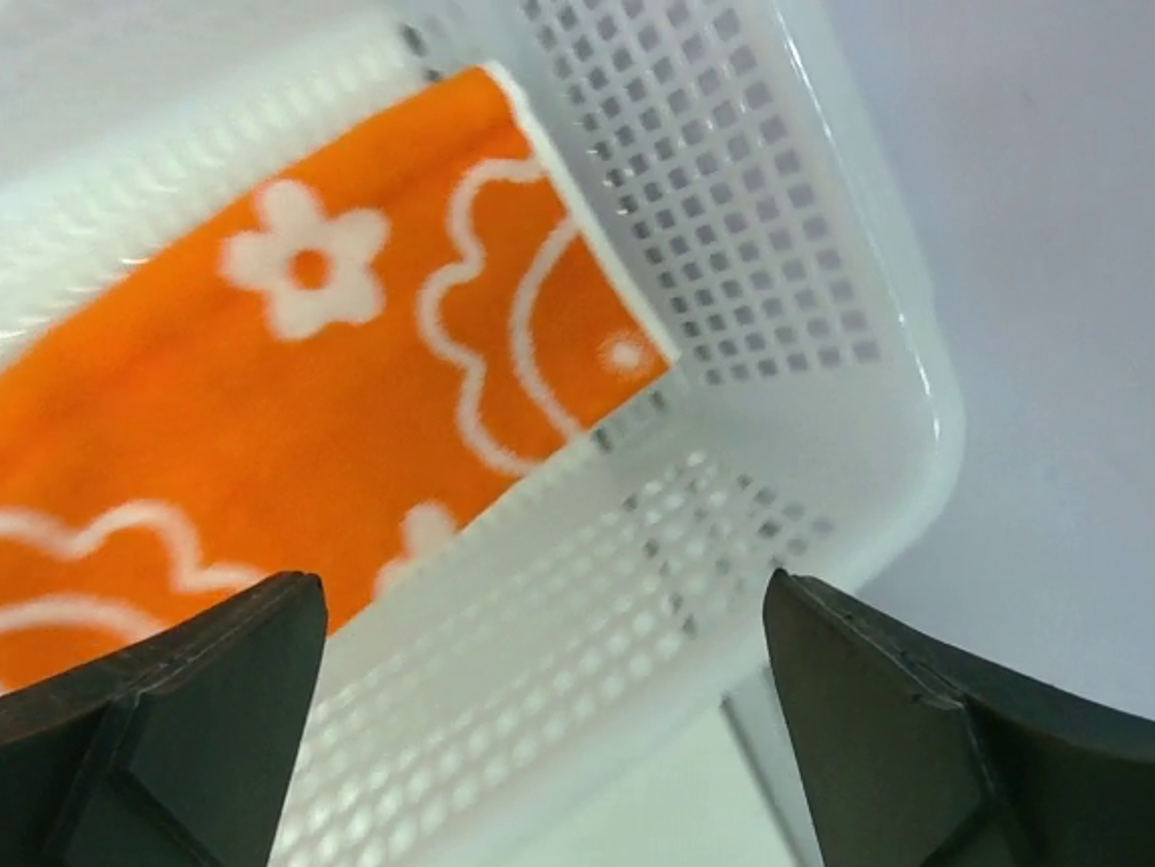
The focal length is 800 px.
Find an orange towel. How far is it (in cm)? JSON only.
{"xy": [310, 391], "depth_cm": 25.6}
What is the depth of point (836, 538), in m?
0.24
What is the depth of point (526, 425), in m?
0.27
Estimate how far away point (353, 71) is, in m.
0.26
